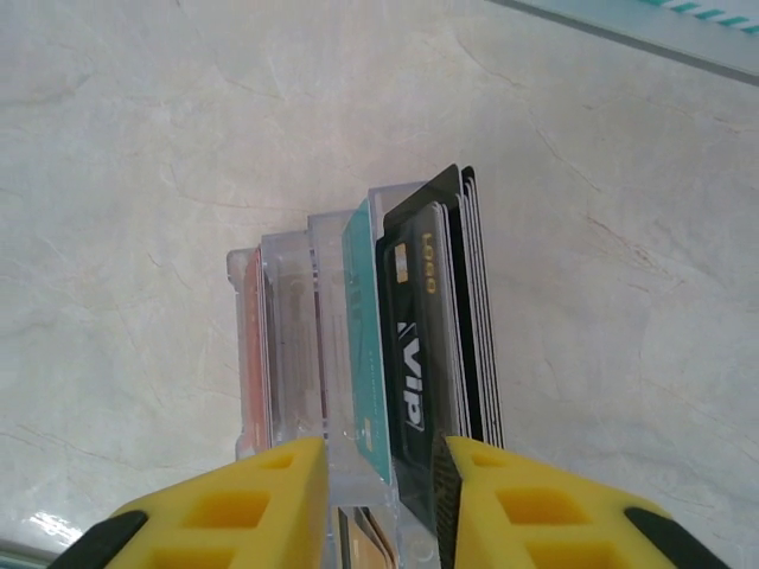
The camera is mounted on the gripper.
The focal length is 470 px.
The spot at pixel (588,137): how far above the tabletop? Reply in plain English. Relative to the tabletop, the height of the spot at pixel (588,137) is 0 centimeters.
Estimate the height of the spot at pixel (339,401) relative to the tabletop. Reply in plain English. Measured up from the tabletop, the spot at pixel (339,401) is at 5 centimeters.
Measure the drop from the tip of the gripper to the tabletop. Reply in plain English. The fingertips are 14 centimeters off the tabletop.
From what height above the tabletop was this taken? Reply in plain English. The camera is 23 centimeters above the tabletop.
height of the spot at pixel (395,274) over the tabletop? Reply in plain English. Relative to the tabletop, the height of the spot at pixel (395,274) is 10 centimeters.
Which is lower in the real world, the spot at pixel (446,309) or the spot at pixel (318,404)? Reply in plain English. The one that's lower is the spot at pixel (318,404).
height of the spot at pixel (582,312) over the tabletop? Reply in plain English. Measured up from the tabletop, the spot at pixel (582,312) is at 0 centimeters.
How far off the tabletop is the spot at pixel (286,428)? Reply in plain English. Relative to the tabletop, the height of the spot at pixel (286,428) is 5 centimeters.
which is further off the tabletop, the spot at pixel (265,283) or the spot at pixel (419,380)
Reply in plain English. Of the spot at pixel (265,283) and the spot at pixel (419,380), the spot at pixel (419,380) is higher.
